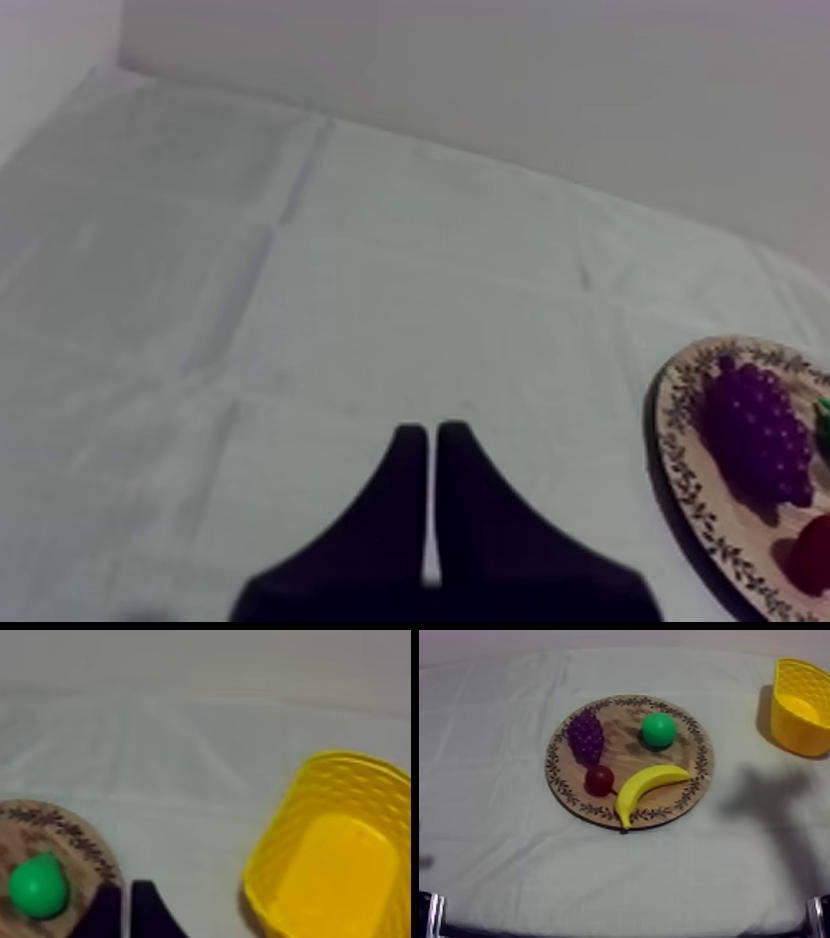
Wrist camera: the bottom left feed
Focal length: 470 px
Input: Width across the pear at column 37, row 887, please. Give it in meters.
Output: About 0.06 m
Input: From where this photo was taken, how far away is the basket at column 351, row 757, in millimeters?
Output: About 448 mm
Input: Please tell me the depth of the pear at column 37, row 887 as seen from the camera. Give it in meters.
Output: About 0.48 m
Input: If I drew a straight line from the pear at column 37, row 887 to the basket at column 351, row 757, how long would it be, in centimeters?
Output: About 36 cm
